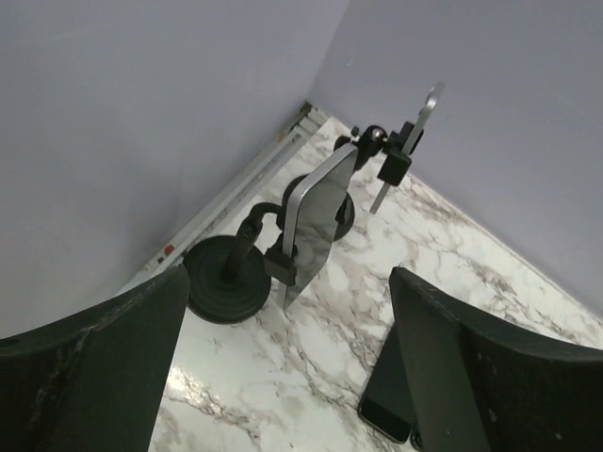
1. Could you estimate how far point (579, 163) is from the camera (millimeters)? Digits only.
509
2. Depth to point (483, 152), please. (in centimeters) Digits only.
57.1
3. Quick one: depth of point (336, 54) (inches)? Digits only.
23.0
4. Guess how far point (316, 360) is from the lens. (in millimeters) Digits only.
452
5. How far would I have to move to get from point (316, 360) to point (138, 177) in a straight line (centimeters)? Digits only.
29.4
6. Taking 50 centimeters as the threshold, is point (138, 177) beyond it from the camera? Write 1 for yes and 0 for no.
0
